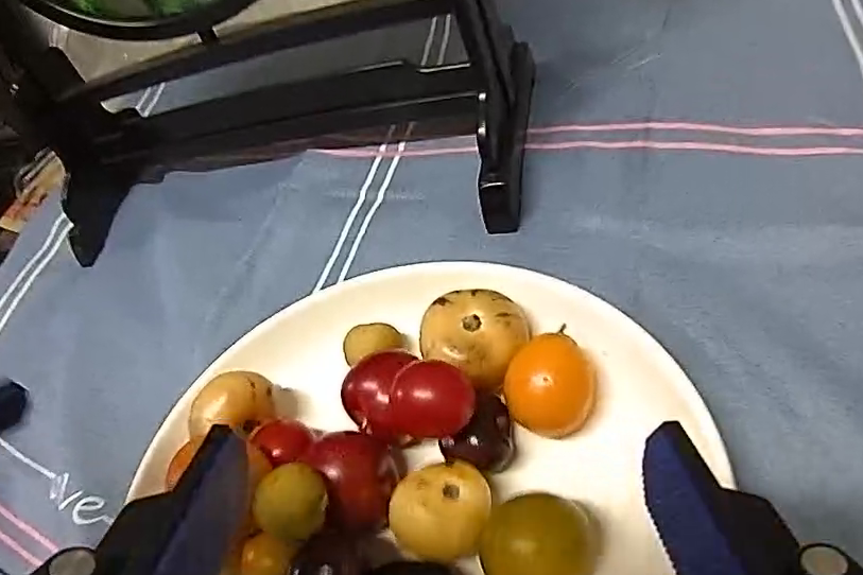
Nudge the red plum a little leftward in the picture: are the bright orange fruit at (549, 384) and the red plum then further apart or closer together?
Further apart.
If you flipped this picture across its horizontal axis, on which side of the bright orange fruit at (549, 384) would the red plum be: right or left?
Left.
